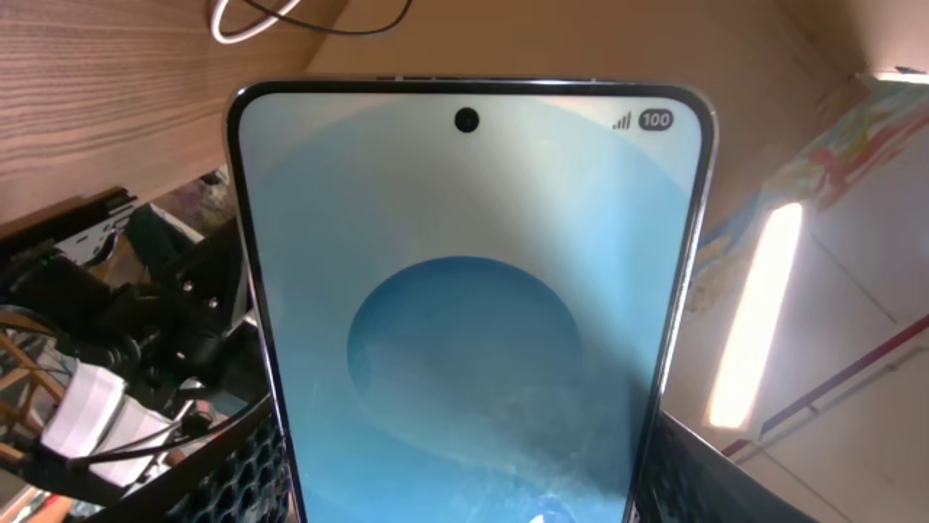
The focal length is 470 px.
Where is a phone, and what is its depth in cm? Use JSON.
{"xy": [469, 209], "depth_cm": 7.6}
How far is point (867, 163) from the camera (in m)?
2.290
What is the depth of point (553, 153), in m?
0.073
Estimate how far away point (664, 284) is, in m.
0.080
